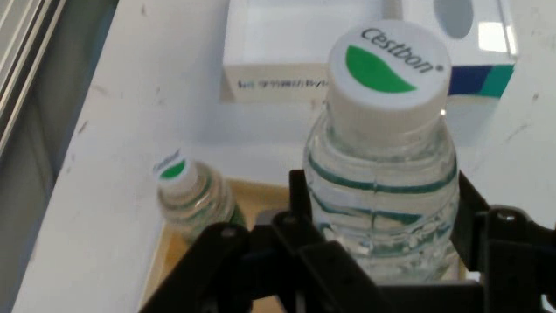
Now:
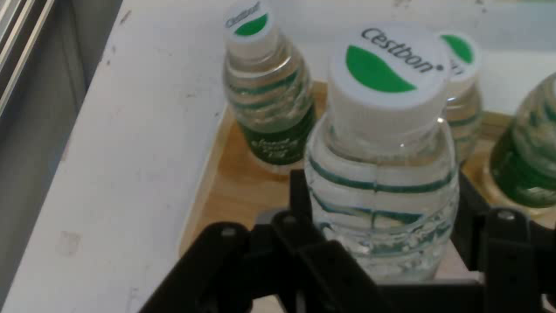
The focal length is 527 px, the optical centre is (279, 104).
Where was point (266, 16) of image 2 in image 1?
[184, 160]
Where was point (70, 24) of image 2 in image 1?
[35, 118]
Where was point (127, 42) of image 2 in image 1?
[84, 151]
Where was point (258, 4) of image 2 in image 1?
[178, 152]
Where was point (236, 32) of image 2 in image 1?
[161, 176]
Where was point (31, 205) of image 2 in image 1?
[3, 292]
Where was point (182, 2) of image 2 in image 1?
[132, 111]
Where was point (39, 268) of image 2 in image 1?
out of view
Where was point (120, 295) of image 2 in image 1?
out of view
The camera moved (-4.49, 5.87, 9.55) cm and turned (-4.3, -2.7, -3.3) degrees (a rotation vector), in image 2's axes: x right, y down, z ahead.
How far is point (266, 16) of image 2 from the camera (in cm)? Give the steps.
In image 1: (184, 160)
Lens distortion: small
Without the rotation = (184, 160) rotated by (4.3, 2.7, 3.3) degrees = (208, 115)
Parallax in y = 115 − 16 = 99 px
Pixels from centre = 115 − 104 = 11 px
Depth = (focal length × move down − pixels from centre × move ahead) ÷ parallax = (527 × 5.87 − 11 × 9.55) ÷ 99 = (3093.49 − 105.05) ÷ 99 = 2988.44 ÷ 99 = 30.2 cm
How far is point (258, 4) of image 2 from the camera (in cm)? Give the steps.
In image 1: (178, 152)
Lens distortion: small
Without the rotation = (178, 152) rotated by (4.3, 2.7, 3.3) degrees = (202, 107)
Parallax in y = 107 − 4 = 103 px
Pixels from centre = 107 − 104 = 3 px
Depth = (focal length × move down − pixels from centre × move ahead) ÷ parallax = (527 × 5.87 − 3 × 9.55) ÷ 103 = (3093.49 − 28.65) ÷ 103 = 3064.84 ÷ 103 = 29.8 cm
